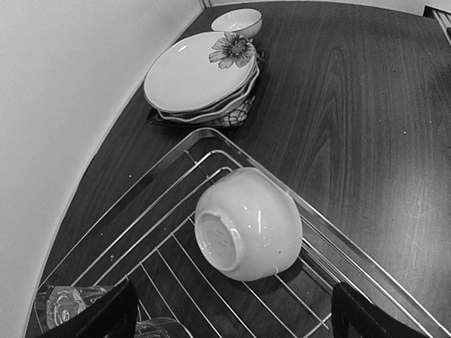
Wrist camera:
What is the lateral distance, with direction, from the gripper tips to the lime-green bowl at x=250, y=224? 1.2 cm to the right.
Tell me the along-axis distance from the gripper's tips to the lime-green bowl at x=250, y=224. 8.6 cm.
